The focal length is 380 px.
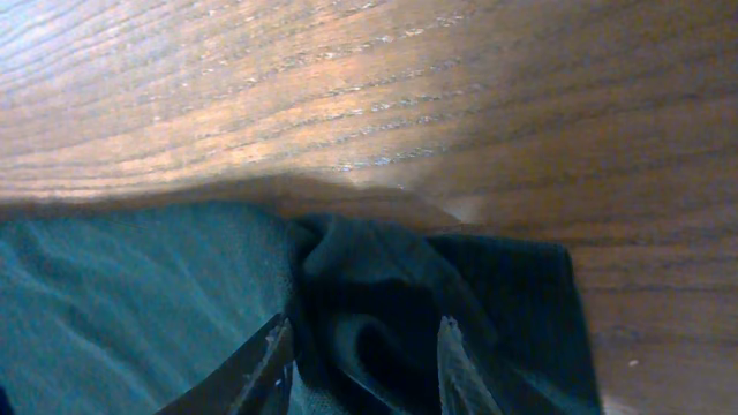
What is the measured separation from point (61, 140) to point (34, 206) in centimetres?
4.9

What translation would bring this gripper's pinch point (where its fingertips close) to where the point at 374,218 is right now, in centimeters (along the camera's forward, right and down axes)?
(1.5, 0.3, -3.1)

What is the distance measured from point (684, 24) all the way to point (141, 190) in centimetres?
17.9

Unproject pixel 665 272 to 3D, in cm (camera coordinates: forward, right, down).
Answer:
(8.0, 6.5, 1.4)

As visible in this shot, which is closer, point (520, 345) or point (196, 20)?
point (520, 345)

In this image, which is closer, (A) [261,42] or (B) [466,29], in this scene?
(B) [466,29]

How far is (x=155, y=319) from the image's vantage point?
15.3 cm

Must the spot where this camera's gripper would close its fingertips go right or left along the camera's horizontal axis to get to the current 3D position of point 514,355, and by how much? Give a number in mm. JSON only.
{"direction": "right", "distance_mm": 36}

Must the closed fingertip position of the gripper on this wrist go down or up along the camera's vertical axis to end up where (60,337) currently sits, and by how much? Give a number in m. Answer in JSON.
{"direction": "down", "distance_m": 0.033}

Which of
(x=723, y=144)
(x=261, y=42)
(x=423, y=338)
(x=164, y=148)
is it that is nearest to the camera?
(x=723, y=144)

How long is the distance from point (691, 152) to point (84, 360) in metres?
0.248

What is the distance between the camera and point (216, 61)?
12.8cm

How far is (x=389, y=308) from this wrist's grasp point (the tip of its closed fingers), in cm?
1.1

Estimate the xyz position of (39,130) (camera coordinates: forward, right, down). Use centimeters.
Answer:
(18.4, -16.2, -3.7)

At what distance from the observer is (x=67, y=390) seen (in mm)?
196

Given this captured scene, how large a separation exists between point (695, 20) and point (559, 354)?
0.076 metres

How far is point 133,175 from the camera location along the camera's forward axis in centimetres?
15.6

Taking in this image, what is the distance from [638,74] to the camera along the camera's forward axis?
0.256ft

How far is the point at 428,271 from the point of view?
0.094 meters

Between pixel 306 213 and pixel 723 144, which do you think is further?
pixel 306 213

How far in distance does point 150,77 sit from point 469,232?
13.3 centimetres

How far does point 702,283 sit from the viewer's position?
0.255 feet

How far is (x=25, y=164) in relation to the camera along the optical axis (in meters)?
0.195

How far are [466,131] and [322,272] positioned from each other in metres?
0.053

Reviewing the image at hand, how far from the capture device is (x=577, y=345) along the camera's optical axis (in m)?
0.087

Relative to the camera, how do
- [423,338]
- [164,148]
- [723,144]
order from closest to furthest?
1. [723,144]
2. [423,338]
3. [164,148]

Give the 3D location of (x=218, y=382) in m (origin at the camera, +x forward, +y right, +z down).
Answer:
(0.061, -0.024, 0.029)
